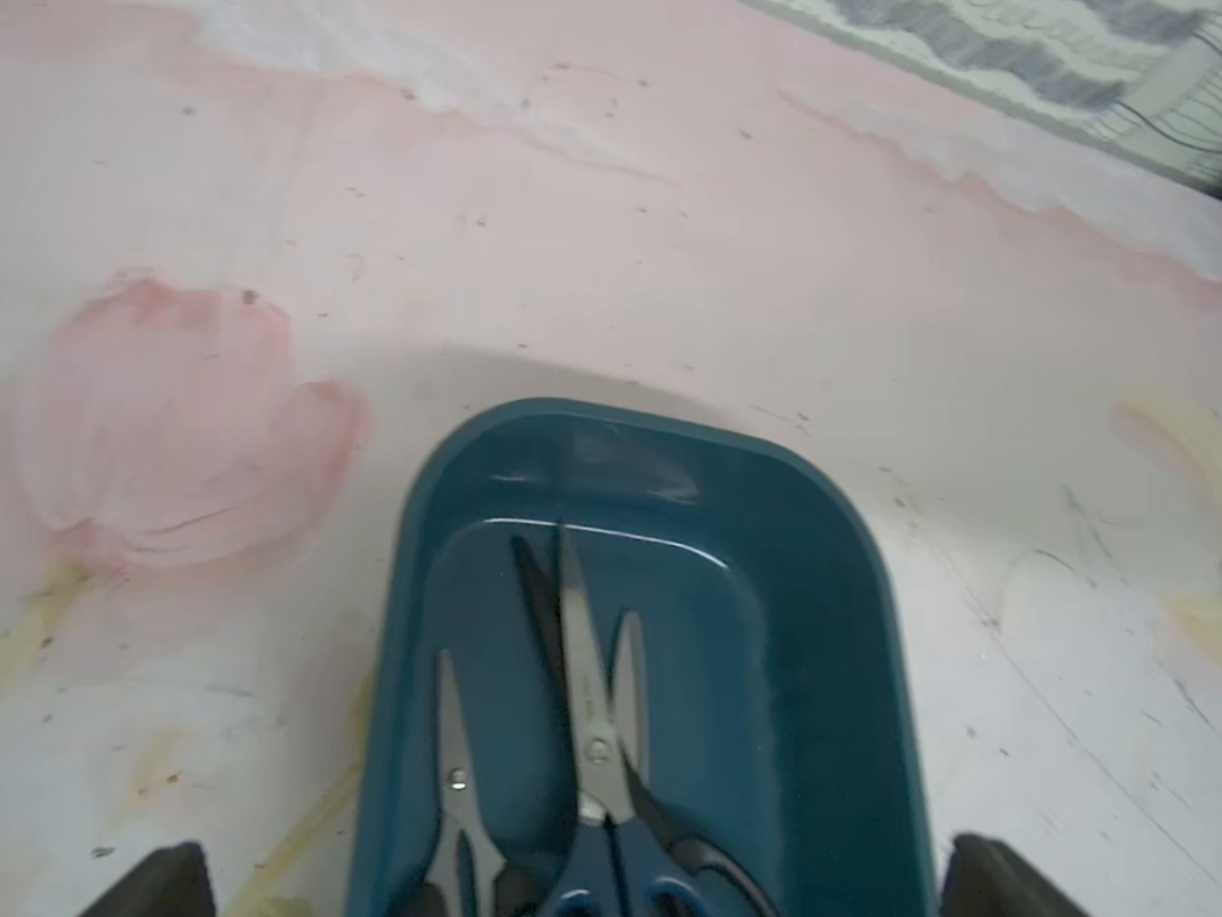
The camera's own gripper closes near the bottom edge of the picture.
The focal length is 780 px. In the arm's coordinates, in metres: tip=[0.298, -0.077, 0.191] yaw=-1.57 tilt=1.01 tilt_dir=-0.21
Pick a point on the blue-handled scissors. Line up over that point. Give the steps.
Blue-handled scissors: at (618, 874)
Where the gripper would land: (401, 901)
Error right in the picture ≈ 0.063 m
Error up in the picture ≈ 0.007 m
Picture right, in the arm's axes = (cos(yaw), sin(yaw)) = (cos(-1.57), sin(-1.57)) = (0.001, -1.000)
Picture up, in the arm's axes = (-sin(yaw), cos(yaw)) = (1.000, 0.001)
Move = error right × picture right + error up × picture up = 0.063 × (0.001, -1.000) + 0.007 × (1.000, 0.001) = (0.007, -0.063) m
Target = tip + move = (0.298, -0.077) + (0.007, -0.063) = (0.305, -0.140) m
Length of the move = √(0.007² + (-0.063)²) = 0.063 m
Already lined up (within 0.02 m)? 0.063 ≥ 0.02, so no
